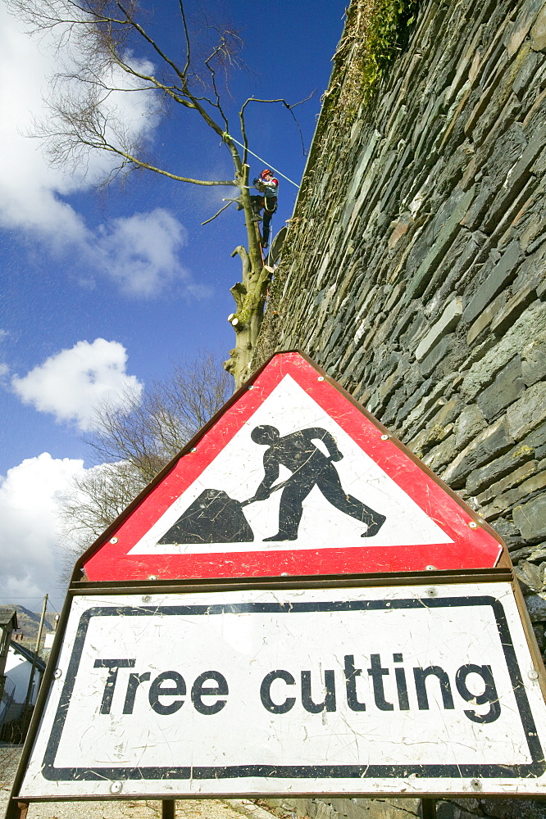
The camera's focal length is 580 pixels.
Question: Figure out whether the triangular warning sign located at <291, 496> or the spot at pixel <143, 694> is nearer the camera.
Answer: Depth-wise, of the spot at pixel <143, 694> and the triangular warning sign located at <291, 496>, the nearer is the spot at pixel <143, 694>.

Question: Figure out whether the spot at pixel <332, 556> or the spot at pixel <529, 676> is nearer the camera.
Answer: Depth-wise, of the spot at pixel <529, 676> and the spot at pixel <332, 556>, the nearer is the spot at pixel <529, 676>.

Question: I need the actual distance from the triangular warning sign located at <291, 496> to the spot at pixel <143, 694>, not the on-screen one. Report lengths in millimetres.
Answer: In the real scene, the triangular warning sign located at <291, 496> and the spot at pixel <143, 694> are separated by 381 millimeters, point to point.

